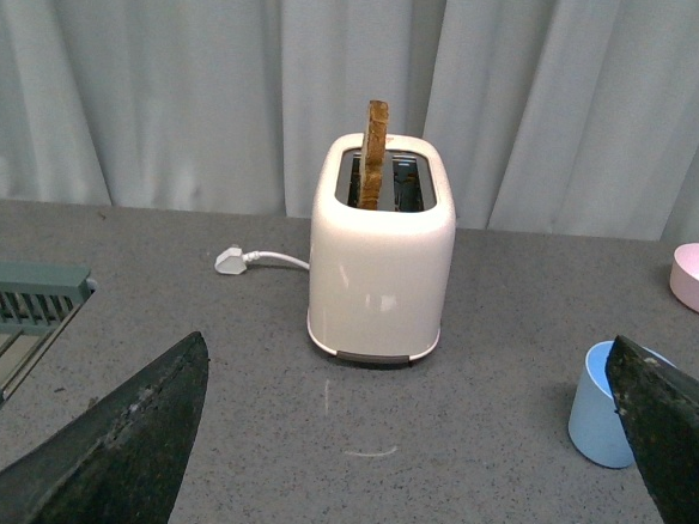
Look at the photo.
In this image, the depth of the surface at column 563, row 182 is roughly 0.66 m.
The surface at column 467, row 293 is farther from the camera than the surface at column 426, row 172 by 0.11 m.
Along the camera's viewing axis, the surface at column 685, row 24 is 0.55 m out.
Looking through the camera, the surface at column 25, row 349 is about 0.55 m away.
The distance between the lens and the surface at column 131, row 330 is 0.51 m.
The 3D distance between the surface at column 467, row 293 and the surface at column 685, row 24 comes to 0.41 m.
